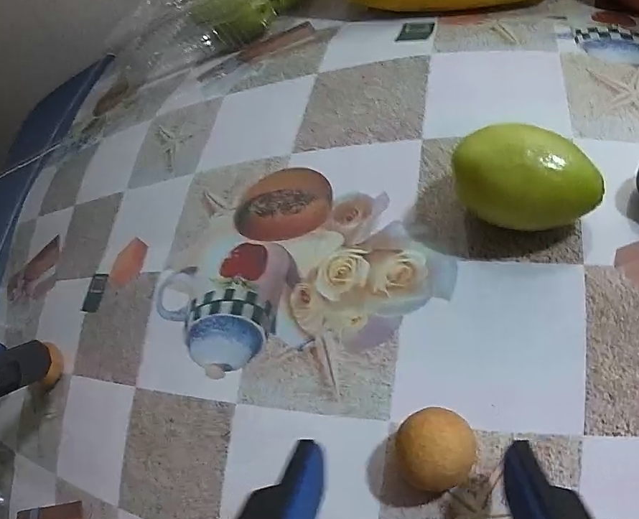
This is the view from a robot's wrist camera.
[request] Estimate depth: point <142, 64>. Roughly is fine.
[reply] approx. 38 cm
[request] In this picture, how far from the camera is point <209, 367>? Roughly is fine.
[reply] approx. 19 cm
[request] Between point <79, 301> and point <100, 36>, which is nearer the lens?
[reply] point <79, 301>
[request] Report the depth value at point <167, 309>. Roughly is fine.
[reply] approx. 22 cm
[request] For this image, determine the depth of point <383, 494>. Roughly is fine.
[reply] approx. 13 cm
